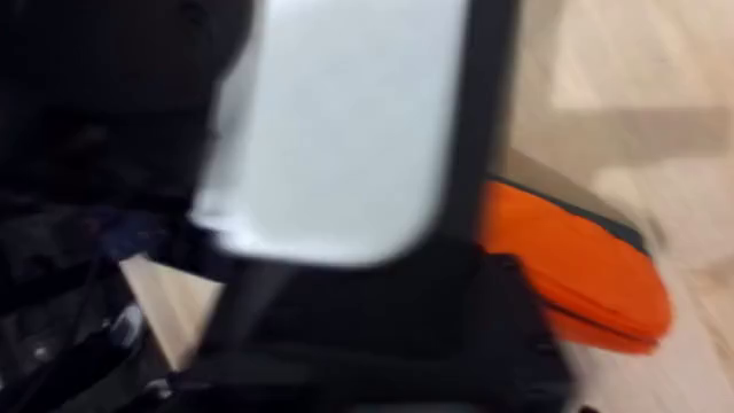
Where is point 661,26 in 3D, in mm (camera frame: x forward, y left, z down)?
(260, -179, -107)

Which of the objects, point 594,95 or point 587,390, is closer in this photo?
point 594,95

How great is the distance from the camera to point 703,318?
280 mm

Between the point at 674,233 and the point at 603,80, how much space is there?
4.38 inches

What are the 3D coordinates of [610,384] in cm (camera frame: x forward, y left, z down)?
(30.6, -17.4, 13.5)

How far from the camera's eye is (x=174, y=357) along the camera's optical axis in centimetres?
43.6

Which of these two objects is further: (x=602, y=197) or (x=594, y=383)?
(x=594, y=383)

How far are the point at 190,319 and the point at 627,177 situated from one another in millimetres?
403

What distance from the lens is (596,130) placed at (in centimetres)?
28.0

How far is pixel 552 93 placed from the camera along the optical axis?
28.5 cm

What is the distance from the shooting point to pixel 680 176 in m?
0.270

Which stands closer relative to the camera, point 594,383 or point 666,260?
point 666,260

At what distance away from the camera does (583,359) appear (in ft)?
1.014

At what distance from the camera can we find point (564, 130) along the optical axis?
286 millimetres

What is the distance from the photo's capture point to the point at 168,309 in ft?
1.404

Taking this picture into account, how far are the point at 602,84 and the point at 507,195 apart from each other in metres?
0.105

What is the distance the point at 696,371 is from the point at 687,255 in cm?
8.3
